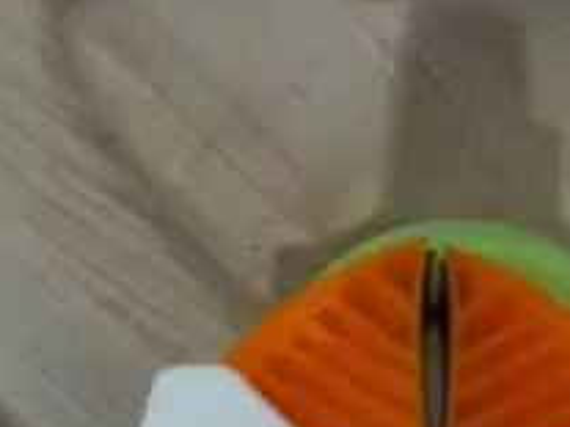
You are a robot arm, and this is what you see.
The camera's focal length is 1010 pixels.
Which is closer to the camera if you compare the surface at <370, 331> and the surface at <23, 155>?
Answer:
surface at <370, 331>
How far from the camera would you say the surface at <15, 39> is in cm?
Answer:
21.9
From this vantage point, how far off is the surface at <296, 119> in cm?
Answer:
21.5
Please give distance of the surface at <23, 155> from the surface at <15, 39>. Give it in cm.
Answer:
2.4
